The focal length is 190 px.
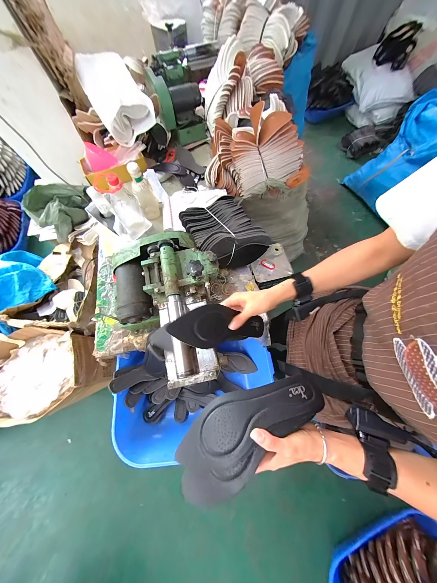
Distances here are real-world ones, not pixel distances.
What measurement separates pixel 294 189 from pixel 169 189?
1.963ft

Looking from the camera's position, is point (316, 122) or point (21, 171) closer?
point (21, 171)

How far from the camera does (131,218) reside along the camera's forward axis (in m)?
0.714

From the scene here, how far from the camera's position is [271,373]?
0.712 m

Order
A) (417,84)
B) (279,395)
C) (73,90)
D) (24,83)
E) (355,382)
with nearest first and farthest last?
1. (279,395)
2. (355,382)
3. (24,83)
4. (73,90)
5. (417,84)

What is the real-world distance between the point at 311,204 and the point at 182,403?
1.761 metres

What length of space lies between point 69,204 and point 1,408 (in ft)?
3.486

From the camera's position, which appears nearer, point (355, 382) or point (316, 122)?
point (355, 382)

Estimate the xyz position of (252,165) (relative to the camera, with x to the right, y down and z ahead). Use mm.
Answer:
(141, -524, 790)

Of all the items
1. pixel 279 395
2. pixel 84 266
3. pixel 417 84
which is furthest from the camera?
pixel 417 84

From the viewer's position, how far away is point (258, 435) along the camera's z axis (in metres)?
0.264

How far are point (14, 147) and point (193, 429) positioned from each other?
53.06 inches

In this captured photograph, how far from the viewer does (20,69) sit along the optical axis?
2.162 ft

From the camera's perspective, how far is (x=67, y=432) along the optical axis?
1.123m

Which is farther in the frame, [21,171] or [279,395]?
[21,171]

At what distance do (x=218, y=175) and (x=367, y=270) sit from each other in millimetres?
777

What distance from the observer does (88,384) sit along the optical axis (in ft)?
2.997

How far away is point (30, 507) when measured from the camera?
997 mm

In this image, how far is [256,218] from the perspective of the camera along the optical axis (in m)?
1.076

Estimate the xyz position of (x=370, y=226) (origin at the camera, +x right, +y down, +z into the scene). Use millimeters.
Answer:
(1238, -529, 1537)

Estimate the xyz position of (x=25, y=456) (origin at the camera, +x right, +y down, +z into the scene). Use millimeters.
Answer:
(-1110, 947, 1084)

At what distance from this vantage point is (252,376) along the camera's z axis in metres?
0.788

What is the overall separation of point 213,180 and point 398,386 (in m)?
0.936
